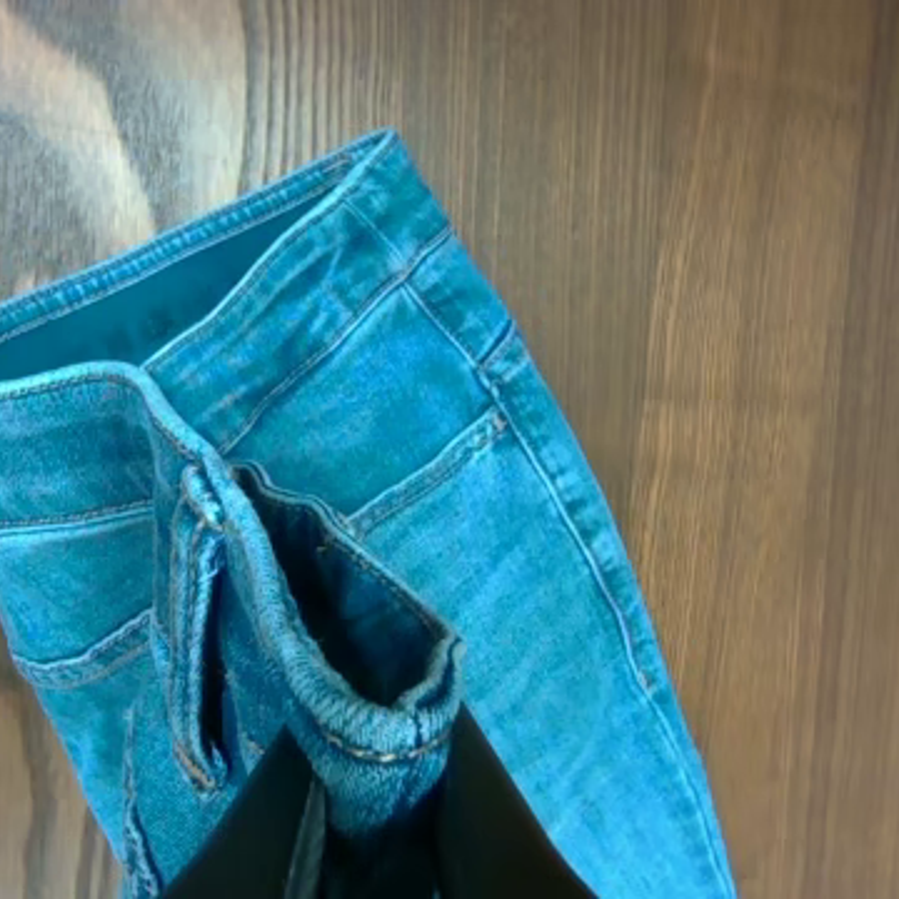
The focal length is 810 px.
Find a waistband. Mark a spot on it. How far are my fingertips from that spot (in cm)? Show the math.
Where the fingertips would meet: at (380, 738), depth: about 9.5 cm
Waistband: at (28, 448), depth: about 23.3 cm
Ahead = object depth - fingertip depth = 23.3 - 9.5 = 13.8 cm
Right of the fingertips: about -10.3 cm
Down from the fingertips: about -3.5 cm
Total distance = sqrt(ahead^2 + right^2 + down^2) = sqrt(13.8^2 + (-10.3)^2 + (-3.5)^2) = 17.6 cm
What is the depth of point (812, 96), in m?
0.345
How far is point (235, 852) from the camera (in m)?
0.060
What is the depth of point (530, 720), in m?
0.328
